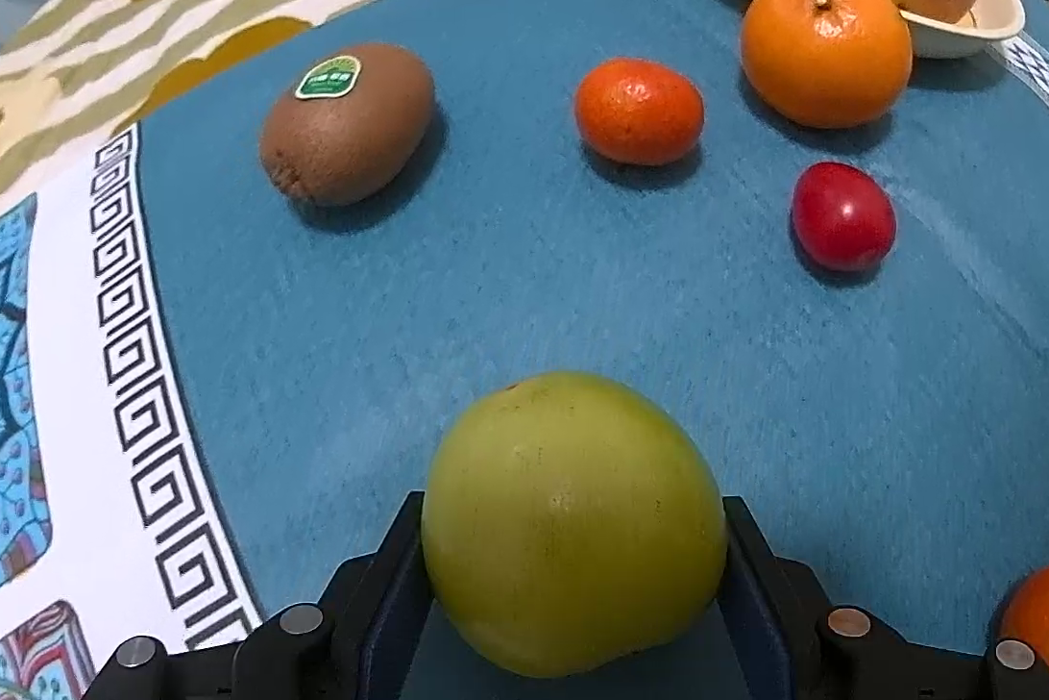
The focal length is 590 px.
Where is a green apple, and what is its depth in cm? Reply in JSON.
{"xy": [573, 524], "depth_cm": 8.4}
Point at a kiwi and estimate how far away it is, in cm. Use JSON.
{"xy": [346, 122], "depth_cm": 14.5}
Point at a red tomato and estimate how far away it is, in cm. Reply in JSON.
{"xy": [841, 214], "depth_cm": 14.6}
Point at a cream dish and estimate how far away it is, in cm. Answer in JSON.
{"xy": [961, 33], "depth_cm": 17.6}
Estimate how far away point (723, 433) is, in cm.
14.2
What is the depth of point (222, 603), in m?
0.119
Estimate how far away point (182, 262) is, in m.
0.163
